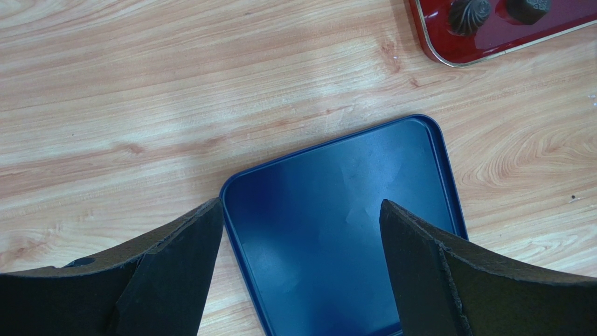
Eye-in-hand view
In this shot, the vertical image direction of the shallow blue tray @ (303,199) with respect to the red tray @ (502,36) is down.
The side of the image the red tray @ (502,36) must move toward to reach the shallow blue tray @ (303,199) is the left.
